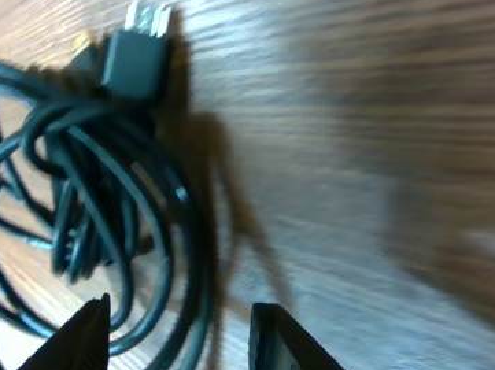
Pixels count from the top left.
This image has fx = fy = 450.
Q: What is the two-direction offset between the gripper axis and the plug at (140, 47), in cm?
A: 1.6 cm left and 4.3 cm up.
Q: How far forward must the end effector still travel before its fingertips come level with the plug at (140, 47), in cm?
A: About 8.2 cm.
